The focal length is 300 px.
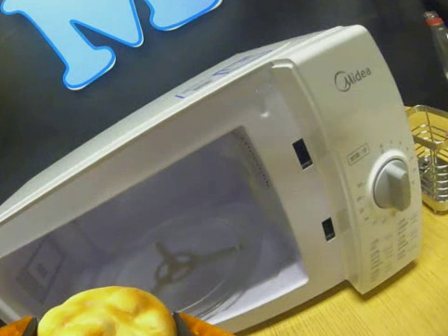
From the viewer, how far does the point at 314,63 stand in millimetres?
164

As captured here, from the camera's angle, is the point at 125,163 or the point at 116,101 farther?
the point at 116,101

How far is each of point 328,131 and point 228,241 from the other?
22.5 cm

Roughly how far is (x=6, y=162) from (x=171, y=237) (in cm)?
37.8

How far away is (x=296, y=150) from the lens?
0.209 metres

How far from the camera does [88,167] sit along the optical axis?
176mm

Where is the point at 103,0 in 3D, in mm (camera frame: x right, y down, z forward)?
(-176, -356, 443)

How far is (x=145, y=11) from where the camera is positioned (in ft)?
1.529

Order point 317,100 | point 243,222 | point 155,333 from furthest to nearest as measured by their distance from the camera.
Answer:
point 243,222 > point 317,100 > point 155,333

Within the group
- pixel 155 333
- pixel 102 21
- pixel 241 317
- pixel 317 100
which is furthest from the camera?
pixel 102 21

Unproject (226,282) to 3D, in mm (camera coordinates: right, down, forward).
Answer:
(10, 133, 297)

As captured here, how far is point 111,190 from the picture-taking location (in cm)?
18.5

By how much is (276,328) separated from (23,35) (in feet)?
2.126

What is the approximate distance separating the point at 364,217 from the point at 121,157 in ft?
0.595

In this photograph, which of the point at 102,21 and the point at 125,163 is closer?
the point at 125,163

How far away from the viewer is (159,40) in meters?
0.488

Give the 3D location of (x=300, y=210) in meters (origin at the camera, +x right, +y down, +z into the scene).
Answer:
(0.061, 0.034, 0.229)

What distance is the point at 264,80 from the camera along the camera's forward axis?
0.604 ft

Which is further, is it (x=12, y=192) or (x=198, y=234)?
(x=12, y=192)

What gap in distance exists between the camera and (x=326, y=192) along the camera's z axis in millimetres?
221

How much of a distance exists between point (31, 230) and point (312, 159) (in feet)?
0.695

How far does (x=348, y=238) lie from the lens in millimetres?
231

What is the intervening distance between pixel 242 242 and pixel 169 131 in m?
0.215
